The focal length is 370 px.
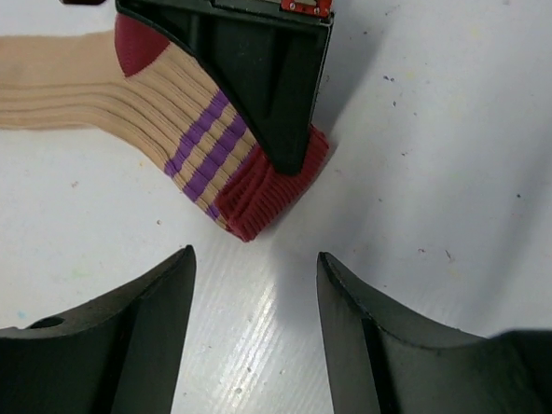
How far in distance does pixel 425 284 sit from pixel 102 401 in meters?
0.176

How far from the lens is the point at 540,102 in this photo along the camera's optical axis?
0.199m

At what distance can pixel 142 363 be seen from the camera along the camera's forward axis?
0.088m

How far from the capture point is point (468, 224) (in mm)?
199

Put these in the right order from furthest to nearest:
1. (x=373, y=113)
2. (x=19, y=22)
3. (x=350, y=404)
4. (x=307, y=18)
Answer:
(x=19, y=22) → (x=373, y=113) → (x=307, y=18) → (x=350, y=404)

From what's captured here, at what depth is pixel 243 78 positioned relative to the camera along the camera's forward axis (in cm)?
18.6

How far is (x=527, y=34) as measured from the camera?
205 mm

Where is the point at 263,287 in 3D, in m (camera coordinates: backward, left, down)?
(-0.223, 0.008, 0.049)

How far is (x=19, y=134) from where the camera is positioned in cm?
28.5

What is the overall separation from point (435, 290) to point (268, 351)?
4.05 inches

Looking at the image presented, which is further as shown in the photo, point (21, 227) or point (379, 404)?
point (21, 227)

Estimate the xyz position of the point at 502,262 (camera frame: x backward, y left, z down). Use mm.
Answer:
(-193, -120, 29)

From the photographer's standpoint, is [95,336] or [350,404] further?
[350,404]

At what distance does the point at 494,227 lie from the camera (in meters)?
0.196

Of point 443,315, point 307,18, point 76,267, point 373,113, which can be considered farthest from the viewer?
point 76,267

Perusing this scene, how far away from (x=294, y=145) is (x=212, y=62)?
0.196 ft

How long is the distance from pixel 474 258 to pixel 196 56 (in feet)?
0.585

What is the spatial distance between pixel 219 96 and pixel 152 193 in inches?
3.14

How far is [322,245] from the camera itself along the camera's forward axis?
217 mm

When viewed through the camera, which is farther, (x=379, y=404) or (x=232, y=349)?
(x=232, y=349)

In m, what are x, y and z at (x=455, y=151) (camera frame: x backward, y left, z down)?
(-0.206, -0.101, -0.031)

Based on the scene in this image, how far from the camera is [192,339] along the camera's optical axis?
22.9 centimetres

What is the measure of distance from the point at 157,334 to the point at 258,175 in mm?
124
